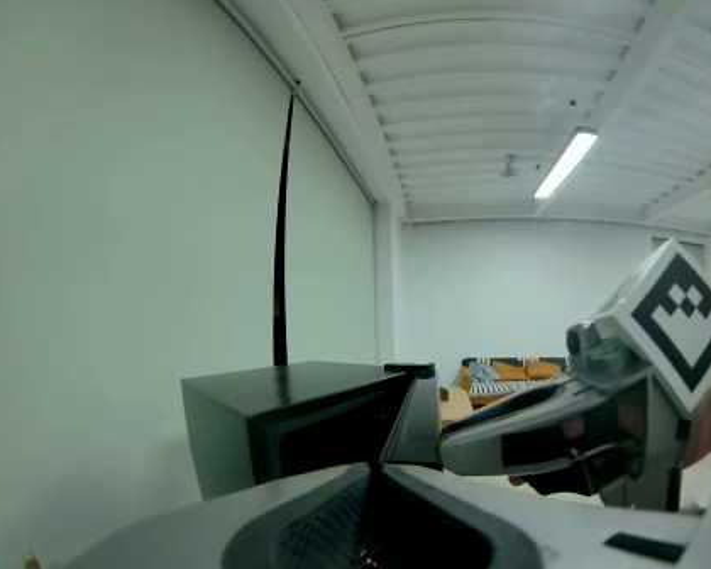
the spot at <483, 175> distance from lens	295.9 centimeters.
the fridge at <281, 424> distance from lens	26.9 centimeters.
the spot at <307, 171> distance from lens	160.3 centimeters.
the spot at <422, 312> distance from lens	381.9 centimeters.
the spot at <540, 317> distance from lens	325.0 centimeters.
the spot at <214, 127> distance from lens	90.3 centimeters.
